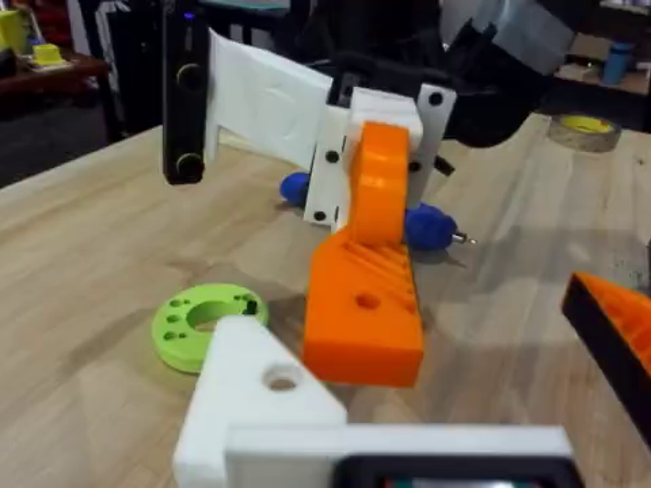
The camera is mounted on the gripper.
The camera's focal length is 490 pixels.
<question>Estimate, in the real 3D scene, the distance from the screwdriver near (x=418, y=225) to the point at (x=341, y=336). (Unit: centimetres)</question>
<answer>35.1 centimetres.</answer>
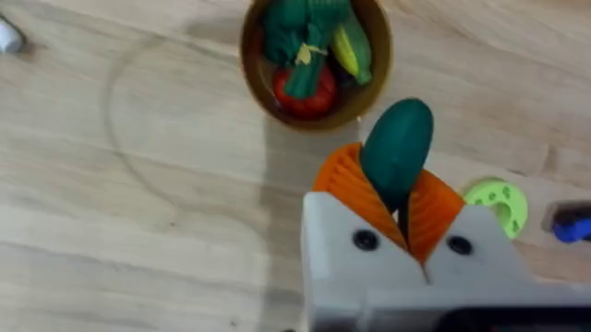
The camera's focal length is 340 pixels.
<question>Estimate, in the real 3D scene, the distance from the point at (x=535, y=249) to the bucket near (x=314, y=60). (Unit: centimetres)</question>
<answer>40.0 centimetres.</answer>
